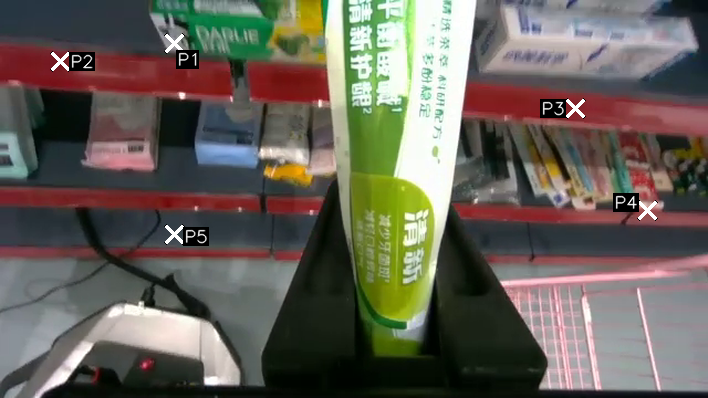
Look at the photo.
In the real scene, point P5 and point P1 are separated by 86.8 centimetres, point to point.
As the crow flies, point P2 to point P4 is 111.4 centimetres.
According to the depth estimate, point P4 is 85.3 centimetres from the camera.
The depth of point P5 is 106.2 centimetres.
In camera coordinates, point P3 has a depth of 40.1 centimetres.
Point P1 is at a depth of 31.0 centimetres.
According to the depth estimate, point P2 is 31.7 centimetres from the camera.
